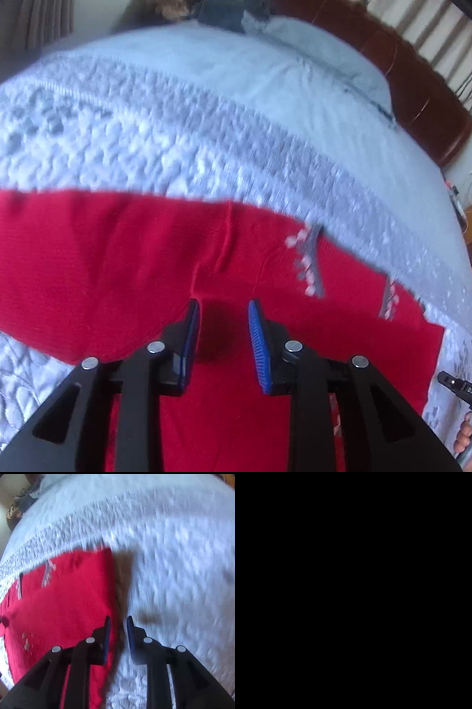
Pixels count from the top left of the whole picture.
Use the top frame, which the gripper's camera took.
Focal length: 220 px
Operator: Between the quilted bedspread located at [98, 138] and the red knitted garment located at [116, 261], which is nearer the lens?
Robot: The red knitted garment
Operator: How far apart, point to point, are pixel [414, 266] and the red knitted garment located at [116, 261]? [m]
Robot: Approx. 0.496 metres
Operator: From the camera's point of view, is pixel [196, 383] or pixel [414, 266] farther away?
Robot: Pixel [414, 266]
